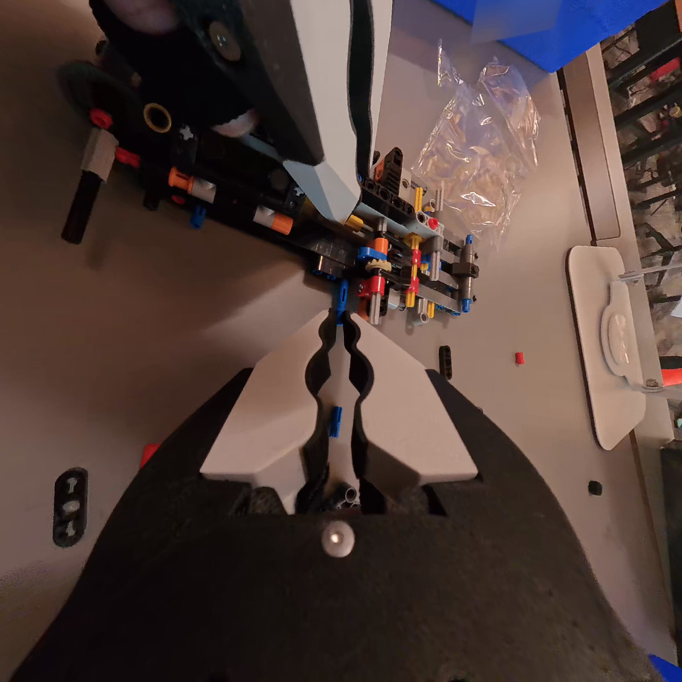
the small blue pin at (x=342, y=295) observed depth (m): 0.15
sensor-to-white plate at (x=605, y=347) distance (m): 0.32
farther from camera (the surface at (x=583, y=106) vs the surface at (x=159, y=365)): surface at (x=583, y=106)
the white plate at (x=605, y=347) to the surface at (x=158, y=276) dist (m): 0.42
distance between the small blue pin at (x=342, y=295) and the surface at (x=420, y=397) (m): 0.08
